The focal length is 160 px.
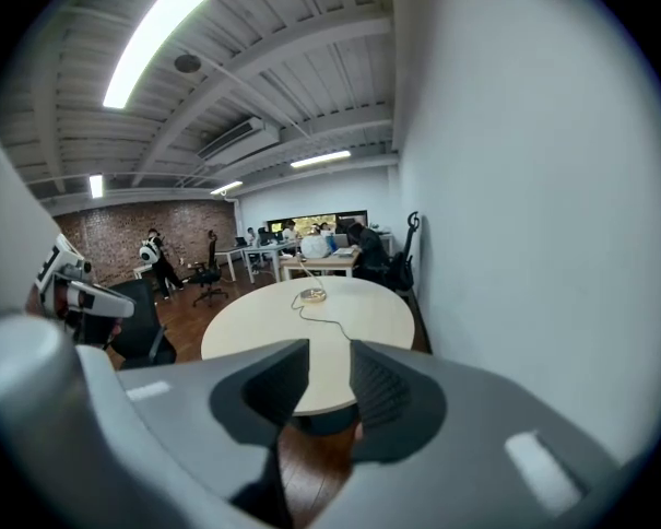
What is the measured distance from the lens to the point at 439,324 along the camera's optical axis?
3.401ft

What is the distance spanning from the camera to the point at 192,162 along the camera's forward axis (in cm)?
255.4

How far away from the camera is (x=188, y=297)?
110.53 inches

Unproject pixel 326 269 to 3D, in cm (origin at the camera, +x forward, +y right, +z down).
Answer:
(159.2, -4.2, 4.7)

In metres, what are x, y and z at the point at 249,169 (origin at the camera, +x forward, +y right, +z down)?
(3.910, -2.214, -2.602)

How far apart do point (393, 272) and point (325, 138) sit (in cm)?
317.4

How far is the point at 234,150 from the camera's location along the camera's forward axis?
228.6cm

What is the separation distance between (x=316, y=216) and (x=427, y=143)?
370.7 centimetres

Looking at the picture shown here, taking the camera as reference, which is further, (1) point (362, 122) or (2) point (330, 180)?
(2) point (330, 180)

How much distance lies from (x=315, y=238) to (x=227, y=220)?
6.048 meters

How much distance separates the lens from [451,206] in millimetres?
834

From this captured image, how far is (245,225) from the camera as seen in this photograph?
217.27 inches

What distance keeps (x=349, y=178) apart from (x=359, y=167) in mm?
575

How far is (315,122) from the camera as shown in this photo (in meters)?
2.247

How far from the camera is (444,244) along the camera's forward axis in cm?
100.8

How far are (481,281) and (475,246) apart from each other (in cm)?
16.1

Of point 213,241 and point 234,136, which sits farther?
point 213,241

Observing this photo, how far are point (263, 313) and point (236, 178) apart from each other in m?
5.329

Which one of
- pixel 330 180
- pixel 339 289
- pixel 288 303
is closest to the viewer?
pixel 288 303

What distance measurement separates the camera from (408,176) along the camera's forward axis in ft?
6.995

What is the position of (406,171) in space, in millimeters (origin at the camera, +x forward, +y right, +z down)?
(2175, 1154, -1407)

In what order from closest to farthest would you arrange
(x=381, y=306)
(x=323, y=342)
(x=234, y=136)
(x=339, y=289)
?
(x=323, y=342) < (x=381, y=306) < (x=339, y=289) < (x=234, y=136)

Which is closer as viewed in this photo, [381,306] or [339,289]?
[381,306]
